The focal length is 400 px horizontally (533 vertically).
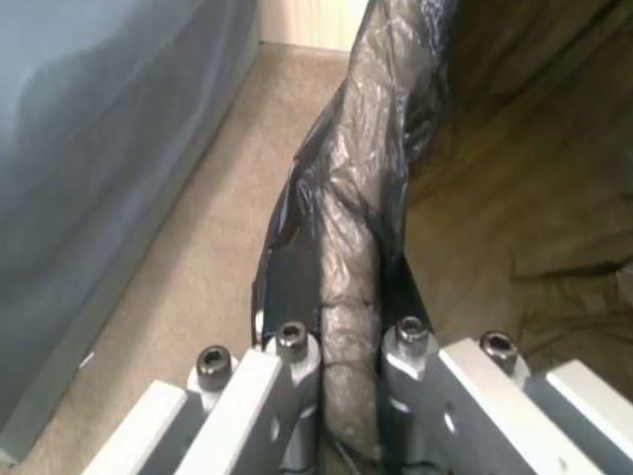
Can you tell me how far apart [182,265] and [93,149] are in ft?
0.77

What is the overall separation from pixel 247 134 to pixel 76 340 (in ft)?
1.34

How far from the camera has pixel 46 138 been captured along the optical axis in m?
0.37

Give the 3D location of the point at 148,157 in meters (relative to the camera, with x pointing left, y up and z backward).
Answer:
(0.226, 0.081, -0.527)

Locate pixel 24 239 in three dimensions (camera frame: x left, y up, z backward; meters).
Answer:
(0.276, -0.001, -0.362)

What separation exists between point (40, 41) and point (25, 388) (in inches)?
10.78

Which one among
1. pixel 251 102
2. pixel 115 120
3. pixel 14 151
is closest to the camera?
pixel 14 151

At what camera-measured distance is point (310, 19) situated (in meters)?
0.90

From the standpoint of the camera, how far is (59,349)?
506mm

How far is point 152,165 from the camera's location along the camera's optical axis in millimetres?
536

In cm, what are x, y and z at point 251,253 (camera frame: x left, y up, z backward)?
(10.4, -1.9, -63.6)

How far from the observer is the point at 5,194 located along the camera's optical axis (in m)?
0.34

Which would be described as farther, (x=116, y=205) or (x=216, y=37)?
(x=216, y=37)

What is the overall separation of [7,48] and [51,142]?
3.98 inches

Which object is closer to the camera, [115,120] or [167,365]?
[115,120]

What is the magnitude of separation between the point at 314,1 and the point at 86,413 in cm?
72.3

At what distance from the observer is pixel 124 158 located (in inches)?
18.85

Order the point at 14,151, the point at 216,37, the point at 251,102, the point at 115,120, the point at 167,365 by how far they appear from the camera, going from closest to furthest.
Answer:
the point at 14,151, the point at 115,120, the point at 167,365, the point at 216,37, the point at 251,102

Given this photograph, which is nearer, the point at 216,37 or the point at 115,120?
the point at 115,120

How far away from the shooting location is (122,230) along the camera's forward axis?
1.648 ft

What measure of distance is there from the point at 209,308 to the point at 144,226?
139 millimetres

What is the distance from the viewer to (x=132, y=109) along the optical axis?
47.4cm

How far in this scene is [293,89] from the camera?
0.86 meters
